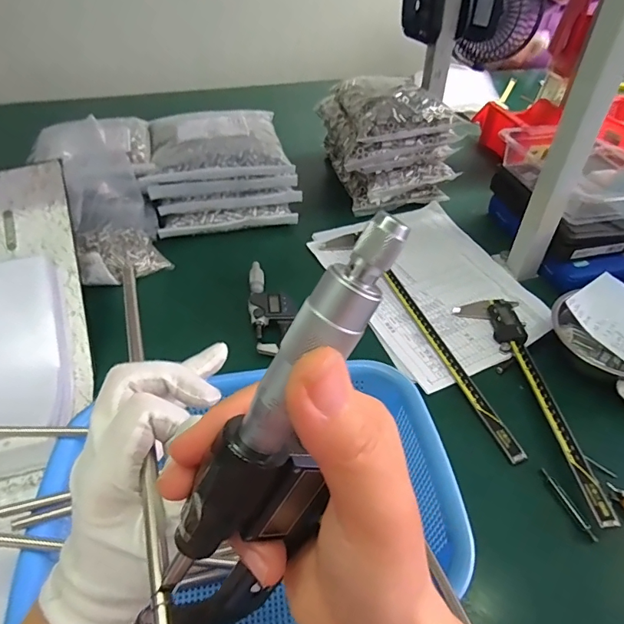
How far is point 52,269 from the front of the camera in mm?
510

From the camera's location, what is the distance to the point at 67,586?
0.205 m

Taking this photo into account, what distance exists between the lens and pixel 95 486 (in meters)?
0.195

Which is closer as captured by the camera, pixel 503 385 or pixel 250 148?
pixel 503 385

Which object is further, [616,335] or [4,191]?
[4,191]

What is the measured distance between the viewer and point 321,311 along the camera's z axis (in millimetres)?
118

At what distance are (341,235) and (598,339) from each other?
1.163 ft

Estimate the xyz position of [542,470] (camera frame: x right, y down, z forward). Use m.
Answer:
(0.209, 0.144, 0.379)

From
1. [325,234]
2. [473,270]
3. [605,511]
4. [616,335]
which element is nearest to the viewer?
[605,511]

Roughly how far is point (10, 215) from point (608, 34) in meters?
0.634

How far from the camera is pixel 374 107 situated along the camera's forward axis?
2.073ft

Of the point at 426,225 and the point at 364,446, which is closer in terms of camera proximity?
the point at 364,446

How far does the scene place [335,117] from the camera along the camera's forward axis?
705mm

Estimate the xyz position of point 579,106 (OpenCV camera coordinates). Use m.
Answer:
(0.260, -0.198, 0.424)

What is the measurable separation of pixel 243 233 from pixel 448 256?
0.294 m

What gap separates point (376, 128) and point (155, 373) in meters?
0.503

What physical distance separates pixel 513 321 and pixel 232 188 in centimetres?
40.4

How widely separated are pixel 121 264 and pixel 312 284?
24.1 cm

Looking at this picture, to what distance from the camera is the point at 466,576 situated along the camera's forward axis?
26.5 centimetres

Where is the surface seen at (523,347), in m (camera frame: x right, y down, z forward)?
(0.236, 0.040, 0.474)

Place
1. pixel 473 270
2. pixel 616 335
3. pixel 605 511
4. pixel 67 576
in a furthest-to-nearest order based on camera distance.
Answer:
pixel 473 270, pixel 616 335, pixel 605 511, pixel 67 576

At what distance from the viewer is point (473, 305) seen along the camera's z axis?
53.6 centimetres

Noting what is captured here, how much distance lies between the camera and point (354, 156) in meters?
0.633
